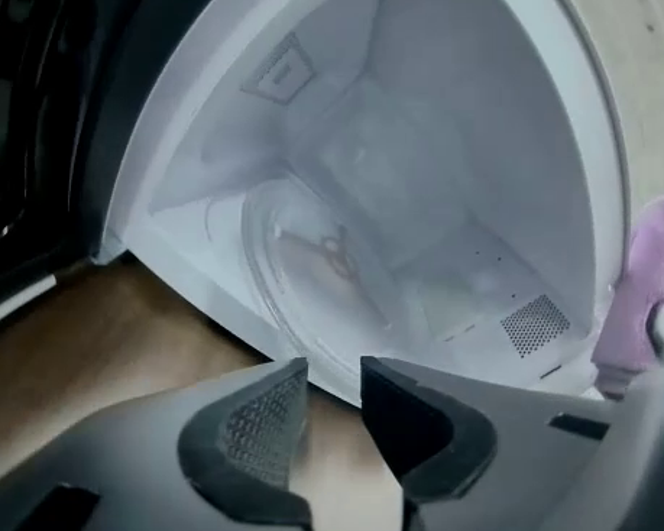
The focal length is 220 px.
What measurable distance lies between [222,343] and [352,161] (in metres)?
0.297

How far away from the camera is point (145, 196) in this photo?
0.083m

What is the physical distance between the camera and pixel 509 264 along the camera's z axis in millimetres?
226

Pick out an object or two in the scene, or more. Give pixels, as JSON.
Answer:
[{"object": "cloth", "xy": [653, 274]}, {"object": "glass turntable plate", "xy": [314, 266]}]

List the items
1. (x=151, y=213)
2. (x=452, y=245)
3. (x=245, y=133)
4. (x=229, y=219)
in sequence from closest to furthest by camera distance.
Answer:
(x=151, y=213), (x=229, y=219), (x=245, y=133), (x=452, y=245)

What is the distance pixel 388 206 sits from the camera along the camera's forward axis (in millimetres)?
344

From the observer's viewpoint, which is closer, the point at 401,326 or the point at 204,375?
the point at 204,375

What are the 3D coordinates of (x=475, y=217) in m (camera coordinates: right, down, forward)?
(0.231, -0.075, 0.310)

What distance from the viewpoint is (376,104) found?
25.4cm

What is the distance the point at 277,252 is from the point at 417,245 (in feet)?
0.909

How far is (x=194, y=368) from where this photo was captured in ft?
0.385

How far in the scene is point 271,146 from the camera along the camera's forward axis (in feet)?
0.795

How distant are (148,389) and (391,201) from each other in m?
0.361

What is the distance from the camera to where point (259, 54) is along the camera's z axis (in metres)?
0.098

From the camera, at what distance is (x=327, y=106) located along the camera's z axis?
0.255 metres

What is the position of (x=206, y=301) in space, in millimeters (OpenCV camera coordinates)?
(-73, 22, 118)

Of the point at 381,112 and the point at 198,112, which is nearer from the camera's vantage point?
the point at 198,112

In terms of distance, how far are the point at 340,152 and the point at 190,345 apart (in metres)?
0.309
